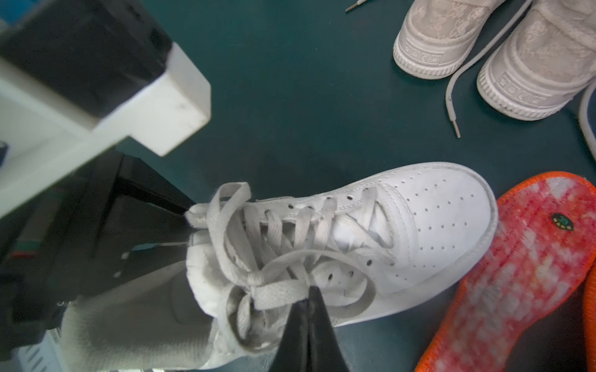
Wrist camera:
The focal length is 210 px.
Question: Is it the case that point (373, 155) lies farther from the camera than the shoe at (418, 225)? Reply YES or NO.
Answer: YES

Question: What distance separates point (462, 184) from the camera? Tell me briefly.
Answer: Point (462, 184) lies at roughly 15 centimeters from the camera.

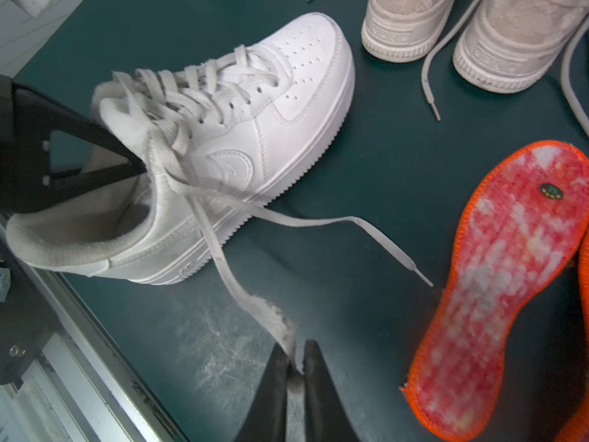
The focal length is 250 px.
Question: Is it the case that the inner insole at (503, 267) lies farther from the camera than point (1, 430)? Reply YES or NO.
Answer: NO

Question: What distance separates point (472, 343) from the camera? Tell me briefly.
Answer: Point (472, 343) lies at roughly 19 centimeters from the camera.

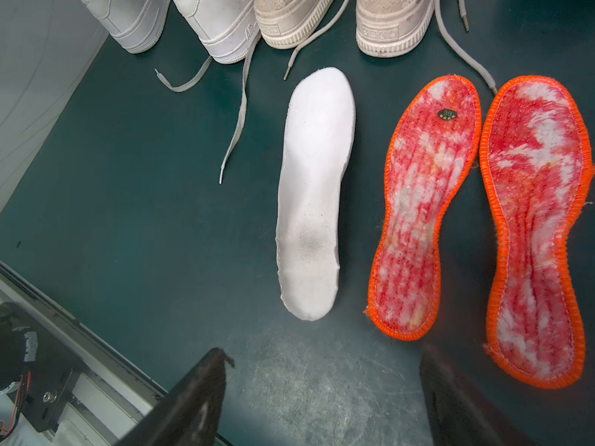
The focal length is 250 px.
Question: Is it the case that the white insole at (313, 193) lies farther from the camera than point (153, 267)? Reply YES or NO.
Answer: NO

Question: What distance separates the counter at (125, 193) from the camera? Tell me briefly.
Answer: The counter at (125, 193) lies at roughly 39 centimeters from the camera.

